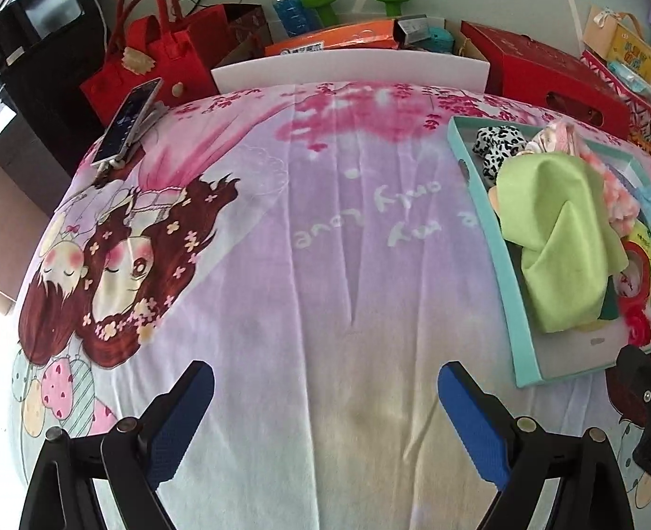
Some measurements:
Q1. Looking at this photo, is the spot at column 146, row 451 farther from the camera than the spot at column 416, row 215? Answer yes or no.
A1. no

Q2. From where this photo was taken, how far away is the spot at column 282, row 458? (in mm) Reply in plain English.
A2. The range from the camera to the spot at column 282, row 458 is 136 millimetres.

Q3. I need the actual distance from the spot at column 146, row 451 to the spot at column 192, row 113, not the on-screen one. (in mm) Reply in plain English.
A3. The distance separating the spot at column 146, row 451 and the spot at column 192, row 113 is roughly 415 millimetres.

Q4. Which is the closer of the two, the spot at column 263, row 417 or the spot at column 192, row 113? Reply in plain English.
A4. Of the spot at column 263, row 417 and the spot at column 192, row 113, the shallower in depth is the spot at column 263, row 417.

Q5. Distance of the spot at column 316, row 500 from camera < 200 millimetres? Answer yes or no.
A5. yes

